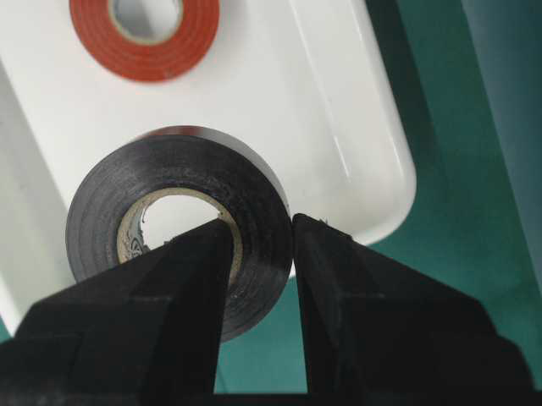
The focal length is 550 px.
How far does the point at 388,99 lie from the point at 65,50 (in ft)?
0.554

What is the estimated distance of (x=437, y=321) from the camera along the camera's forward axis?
80 millimetres

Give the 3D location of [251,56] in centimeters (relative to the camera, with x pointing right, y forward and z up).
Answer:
(-0.9, 30.4, 8.6)

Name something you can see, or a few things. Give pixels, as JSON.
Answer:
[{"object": "black tape roll", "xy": [182, 225]}]

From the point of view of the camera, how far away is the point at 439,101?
0.330 meters

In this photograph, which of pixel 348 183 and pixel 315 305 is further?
pixel 348 183

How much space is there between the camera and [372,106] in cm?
28.9

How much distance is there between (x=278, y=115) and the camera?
31.2 cm

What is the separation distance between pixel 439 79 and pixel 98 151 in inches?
7.94

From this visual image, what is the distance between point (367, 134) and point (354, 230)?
0.054 meters

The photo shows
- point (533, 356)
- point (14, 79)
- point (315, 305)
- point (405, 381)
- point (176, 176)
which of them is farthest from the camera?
point (533, 356)

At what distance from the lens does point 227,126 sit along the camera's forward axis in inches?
12.09

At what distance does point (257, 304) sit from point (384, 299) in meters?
0.075

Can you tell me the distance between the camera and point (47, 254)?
29.7 cm

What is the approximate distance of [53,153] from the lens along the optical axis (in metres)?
0.292

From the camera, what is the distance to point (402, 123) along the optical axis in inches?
12.92

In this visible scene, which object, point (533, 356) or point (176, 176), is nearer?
point (176, 176)

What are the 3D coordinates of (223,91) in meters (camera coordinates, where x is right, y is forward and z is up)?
(-0.025, 0.304, 0.067)
